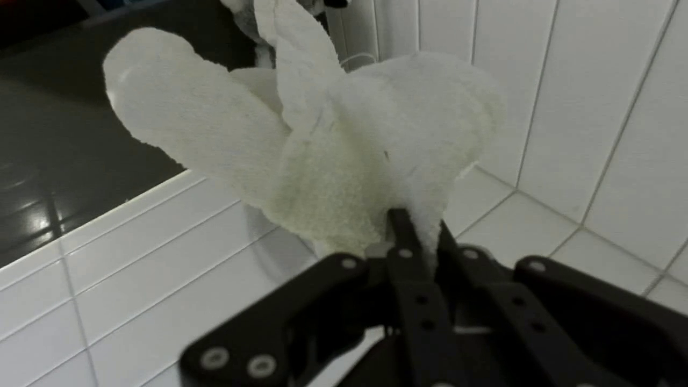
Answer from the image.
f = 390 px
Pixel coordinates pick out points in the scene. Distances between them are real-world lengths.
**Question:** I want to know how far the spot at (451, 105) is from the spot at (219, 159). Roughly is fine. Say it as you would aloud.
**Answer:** Ninety-seven millimetres

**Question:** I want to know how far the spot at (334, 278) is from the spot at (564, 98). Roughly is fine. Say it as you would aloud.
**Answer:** Three hundred twelve millimetres

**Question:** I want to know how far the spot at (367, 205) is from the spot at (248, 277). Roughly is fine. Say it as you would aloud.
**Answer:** Two hundred eighty millimetres

